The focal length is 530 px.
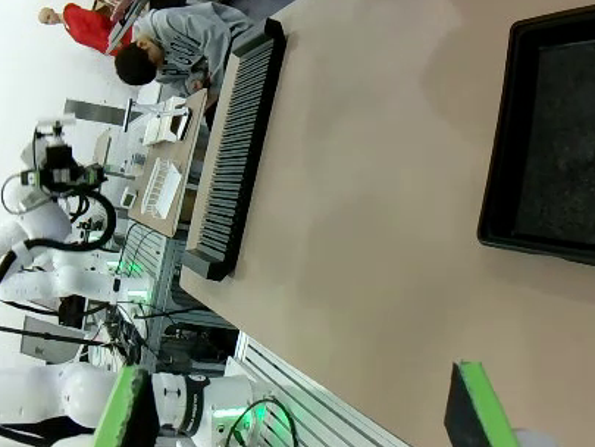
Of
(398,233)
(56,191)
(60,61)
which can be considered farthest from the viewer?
(60,61)

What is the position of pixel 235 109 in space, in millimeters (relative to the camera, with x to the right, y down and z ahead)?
(-121, -225, 1023)

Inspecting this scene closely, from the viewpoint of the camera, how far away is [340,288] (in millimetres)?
618

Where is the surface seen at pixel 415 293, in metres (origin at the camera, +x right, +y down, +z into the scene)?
(0.114, 0.067, 0.498)

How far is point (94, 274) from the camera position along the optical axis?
6.621 feet

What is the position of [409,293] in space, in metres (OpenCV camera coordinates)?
(0.109, 0.068, 0.506)

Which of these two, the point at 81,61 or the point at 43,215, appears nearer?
the point at 43,215

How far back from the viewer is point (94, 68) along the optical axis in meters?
5.140

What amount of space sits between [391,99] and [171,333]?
74.45 inches

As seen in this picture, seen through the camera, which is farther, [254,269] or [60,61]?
[60,61]

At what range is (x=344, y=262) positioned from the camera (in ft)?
2.037

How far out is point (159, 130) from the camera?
7.770ft

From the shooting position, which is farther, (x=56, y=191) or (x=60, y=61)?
(x=60, y=61)

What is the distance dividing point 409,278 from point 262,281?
0.345 meters

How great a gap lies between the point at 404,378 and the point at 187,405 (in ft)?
2.103

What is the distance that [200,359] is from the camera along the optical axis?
2567 mm

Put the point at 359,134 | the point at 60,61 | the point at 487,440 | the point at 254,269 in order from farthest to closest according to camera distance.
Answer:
the point at 60,61 → the point at 254,269 → the point at 359,134 → the point at 487,440

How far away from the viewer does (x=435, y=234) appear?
49.1 cm

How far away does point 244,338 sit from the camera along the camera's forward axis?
1152 mm

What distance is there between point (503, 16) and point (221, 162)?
0.676 meters

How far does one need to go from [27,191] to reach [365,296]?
0.745m

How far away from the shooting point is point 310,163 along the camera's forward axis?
2.450ft

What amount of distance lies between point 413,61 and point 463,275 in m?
0.262
